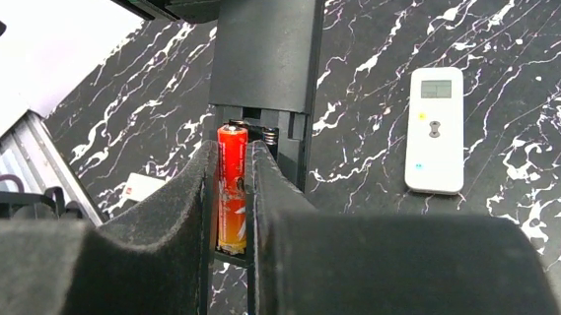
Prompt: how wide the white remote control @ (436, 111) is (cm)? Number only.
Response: 5.0

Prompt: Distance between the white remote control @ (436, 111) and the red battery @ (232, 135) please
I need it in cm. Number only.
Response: 33.0

